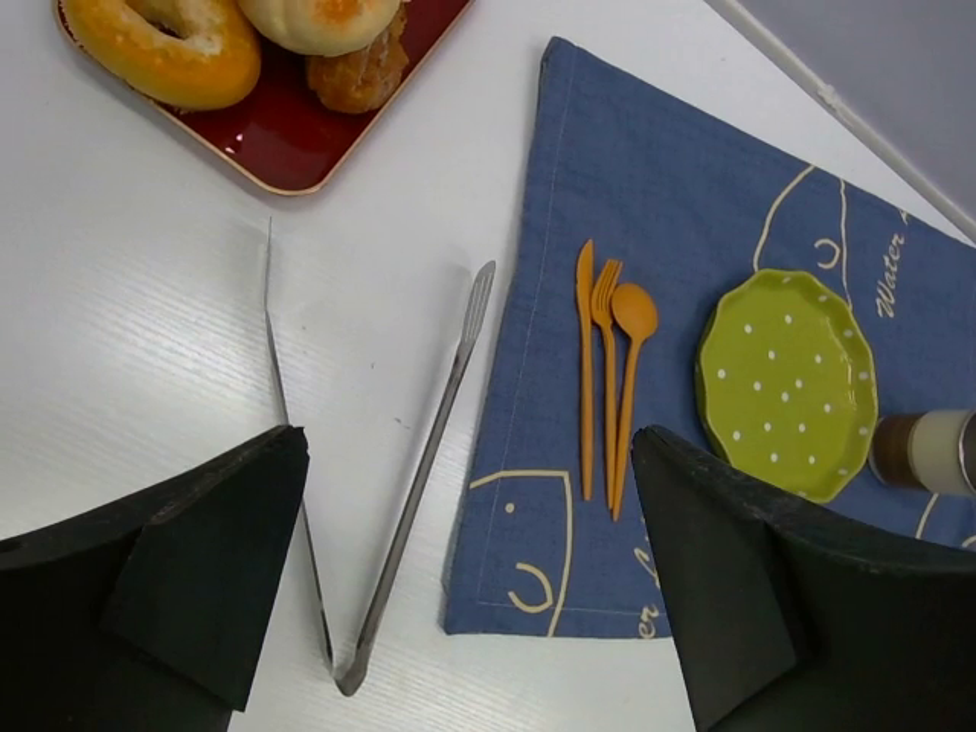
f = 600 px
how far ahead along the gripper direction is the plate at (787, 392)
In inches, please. approximately 8.7 inches
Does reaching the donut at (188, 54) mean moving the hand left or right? left
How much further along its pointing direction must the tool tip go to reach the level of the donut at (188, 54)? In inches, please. approximately 9.8 inches
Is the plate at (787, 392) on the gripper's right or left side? right
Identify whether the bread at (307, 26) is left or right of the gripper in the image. left
